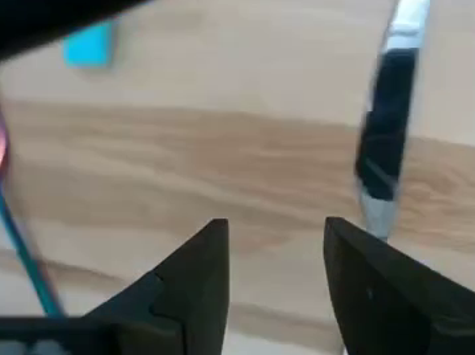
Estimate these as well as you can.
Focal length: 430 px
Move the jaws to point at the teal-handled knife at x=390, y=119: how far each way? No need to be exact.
Right 5 centimetres, then up 1 centimetre

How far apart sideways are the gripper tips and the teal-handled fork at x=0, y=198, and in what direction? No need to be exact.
Left 14 centimetres

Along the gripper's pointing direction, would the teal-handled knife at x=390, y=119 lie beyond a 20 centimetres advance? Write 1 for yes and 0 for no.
0

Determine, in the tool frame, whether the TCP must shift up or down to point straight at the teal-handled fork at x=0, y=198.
Down

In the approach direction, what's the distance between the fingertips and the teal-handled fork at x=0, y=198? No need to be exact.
About 11 centimetres

